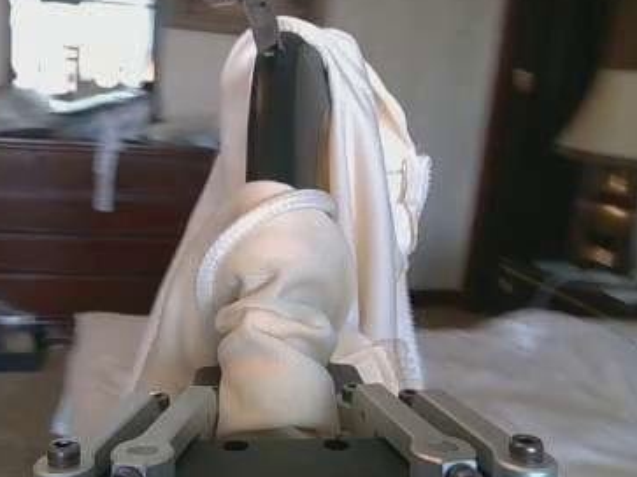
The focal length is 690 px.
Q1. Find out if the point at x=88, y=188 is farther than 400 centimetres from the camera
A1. no

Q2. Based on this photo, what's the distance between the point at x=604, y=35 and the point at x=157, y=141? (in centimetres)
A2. 230.5

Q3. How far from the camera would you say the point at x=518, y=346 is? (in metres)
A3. 1.838

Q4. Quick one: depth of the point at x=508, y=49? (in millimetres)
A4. 3755

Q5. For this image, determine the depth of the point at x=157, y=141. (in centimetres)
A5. 295.2

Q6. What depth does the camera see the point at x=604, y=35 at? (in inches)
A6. 142.5

